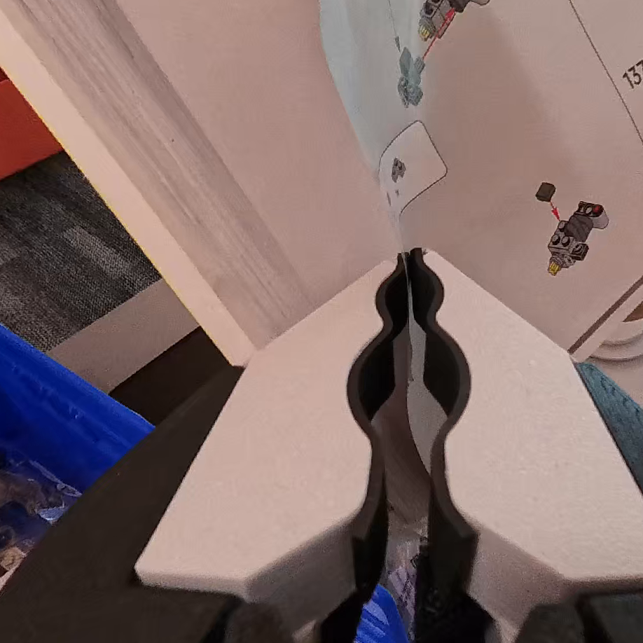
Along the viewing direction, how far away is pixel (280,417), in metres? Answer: About 0.09 metres
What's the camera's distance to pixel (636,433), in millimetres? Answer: About 75 millimetres
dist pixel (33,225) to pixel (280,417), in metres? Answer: About 1.92 metres
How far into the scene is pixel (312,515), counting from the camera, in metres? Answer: About 0.07 metres
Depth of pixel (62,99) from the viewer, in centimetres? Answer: About 13 centimetres
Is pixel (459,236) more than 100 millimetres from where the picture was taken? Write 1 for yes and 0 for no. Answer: 1
